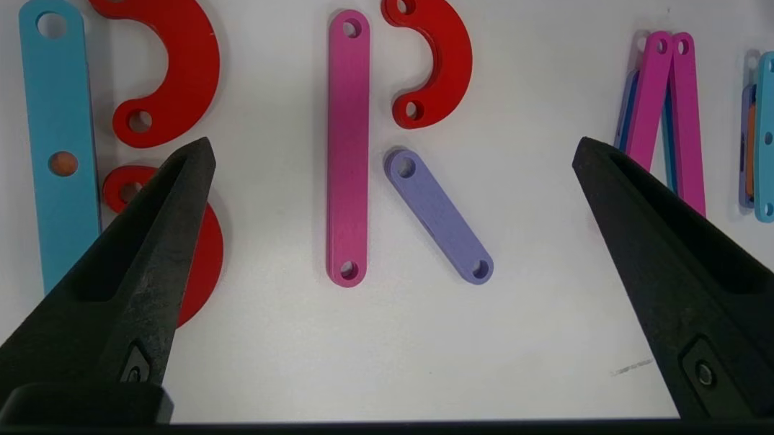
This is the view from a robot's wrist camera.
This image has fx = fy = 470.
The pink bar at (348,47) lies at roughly 0.21 metres from the camera.
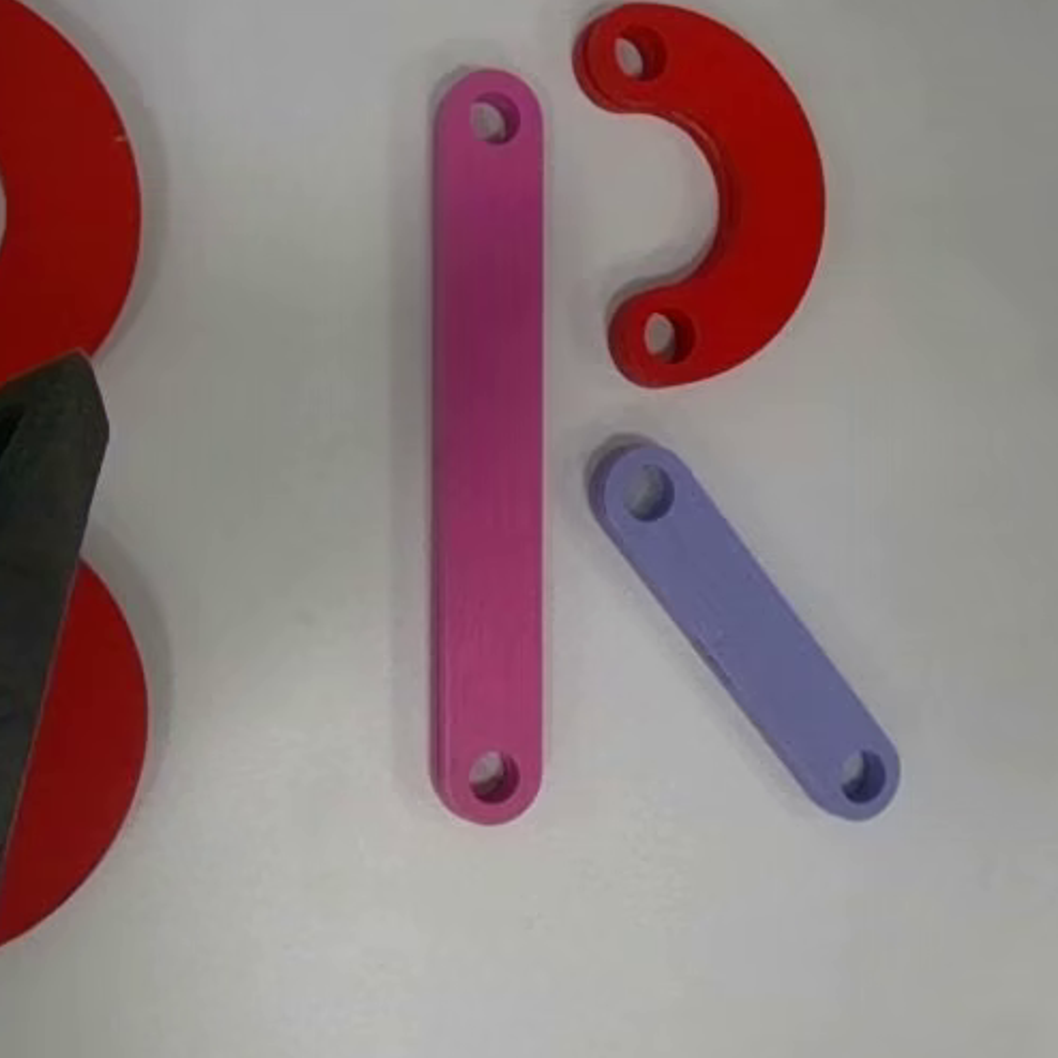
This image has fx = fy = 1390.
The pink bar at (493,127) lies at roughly 0.24 metres from the camera.
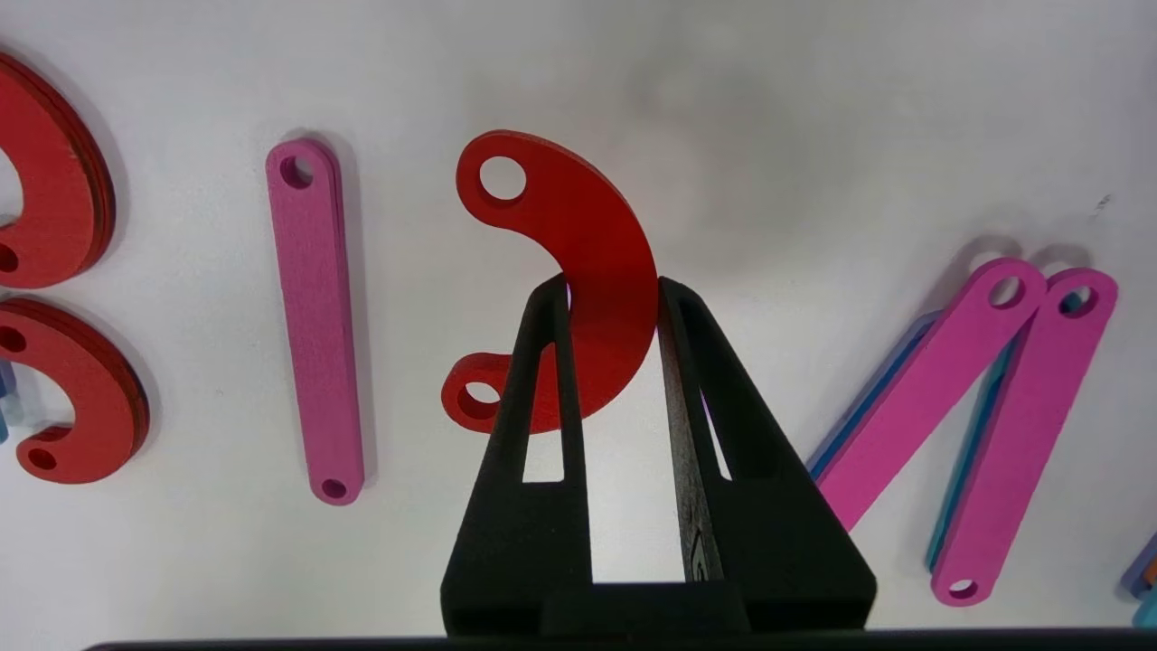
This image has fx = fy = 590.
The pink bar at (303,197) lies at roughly 0.16 metres from the camera.
